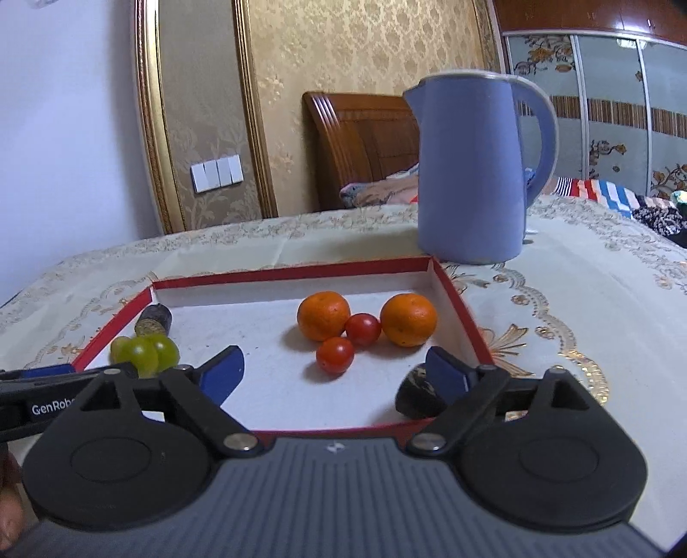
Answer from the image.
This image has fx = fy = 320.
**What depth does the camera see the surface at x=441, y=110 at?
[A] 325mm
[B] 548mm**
[A]

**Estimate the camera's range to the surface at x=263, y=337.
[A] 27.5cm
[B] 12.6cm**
[A]

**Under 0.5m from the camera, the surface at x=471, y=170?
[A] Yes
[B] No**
[A]

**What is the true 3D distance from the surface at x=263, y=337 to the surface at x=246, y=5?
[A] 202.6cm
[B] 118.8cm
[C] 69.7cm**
[B]

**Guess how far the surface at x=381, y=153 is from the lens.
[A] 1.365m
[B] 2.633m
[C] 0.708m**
[A]

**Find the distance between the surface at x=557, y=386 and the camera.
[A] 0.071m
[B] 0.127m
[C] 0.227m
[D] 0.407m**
[A]

